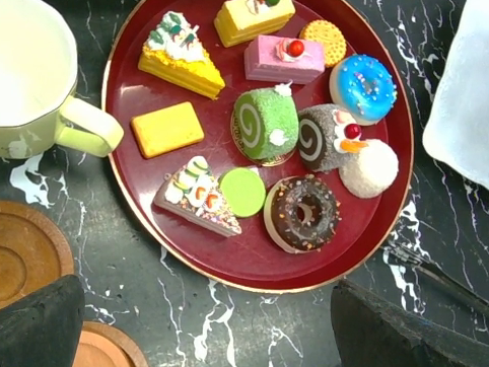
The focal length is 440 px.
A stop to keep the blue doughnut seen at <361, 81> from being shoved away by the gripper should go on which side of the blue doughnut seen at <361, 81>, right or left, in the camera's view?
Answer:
right
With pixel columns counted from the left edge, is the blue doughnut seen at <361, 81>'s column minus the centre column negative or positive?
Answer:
positive
